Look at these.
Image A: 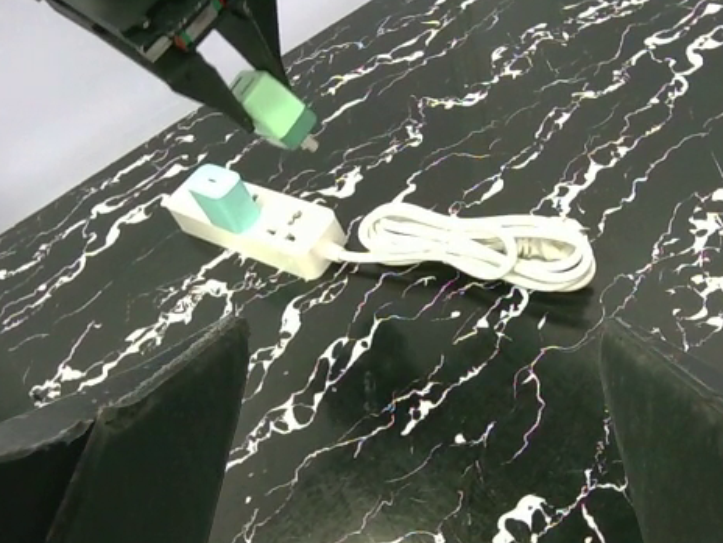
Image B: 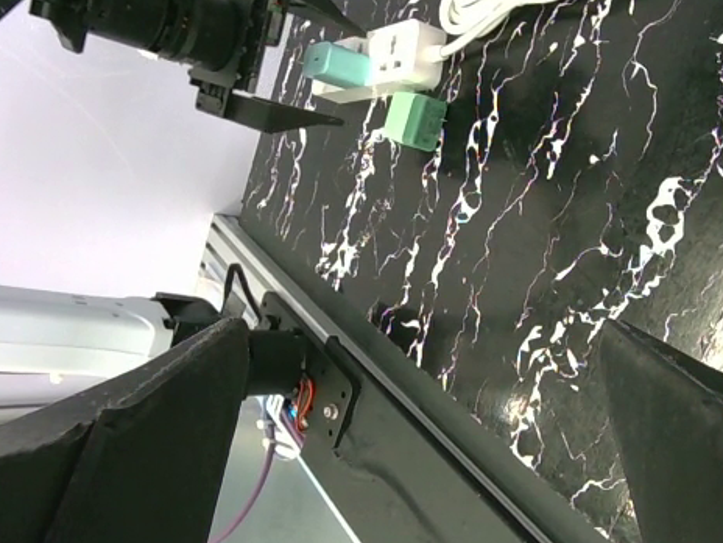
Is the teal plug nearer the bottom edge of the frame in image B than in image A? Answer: no
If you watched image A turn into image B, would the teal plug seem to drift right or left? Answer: right
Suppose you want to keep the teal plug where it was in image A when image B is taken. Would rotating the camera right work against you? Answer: no
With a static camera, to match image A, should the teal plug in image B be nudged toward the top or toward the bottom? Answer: toward the bottom
